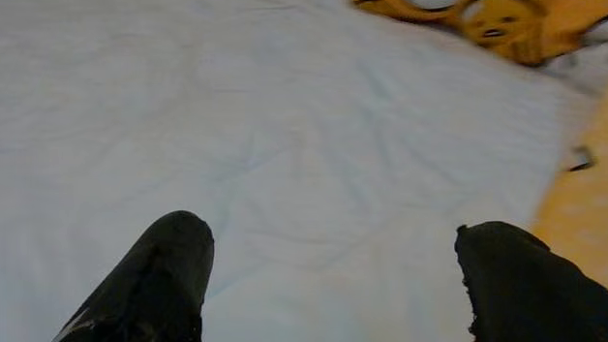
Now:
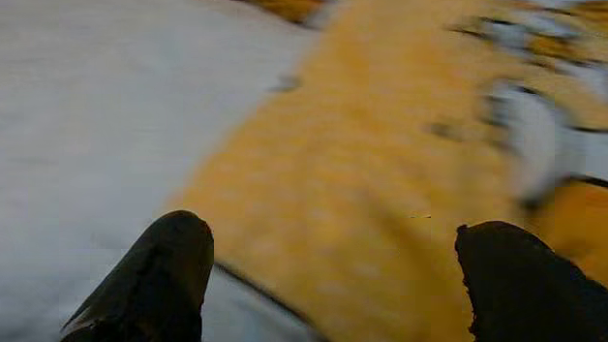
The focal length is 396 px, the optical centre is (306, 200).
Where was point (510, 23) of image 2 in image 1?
out of view
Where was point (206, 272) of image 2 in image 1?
on the gripper
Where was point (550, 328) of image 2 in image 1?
on the gripper
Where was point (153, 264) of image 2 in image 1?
on the gripper
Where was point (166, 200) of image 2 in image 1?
hidden
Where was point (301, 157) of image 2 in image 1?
out of view
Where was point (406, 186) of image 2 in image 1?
out of view
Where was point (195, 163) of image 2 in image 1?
hidden
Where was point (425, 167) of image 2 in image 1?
out of view
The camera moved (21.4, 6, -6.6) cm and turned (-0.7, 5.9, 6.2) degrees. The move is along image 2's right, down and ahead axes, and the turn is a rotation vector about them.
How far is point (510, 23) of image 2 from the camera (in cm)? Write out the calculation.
In image 1: out of view, so can't triangulate
Depth ≈ 39.7 cm
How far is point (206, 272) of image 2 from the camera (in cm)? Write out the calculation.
In image 1: it moves with the camera, so can't triangulate
Depth ≈ 9.7 cm
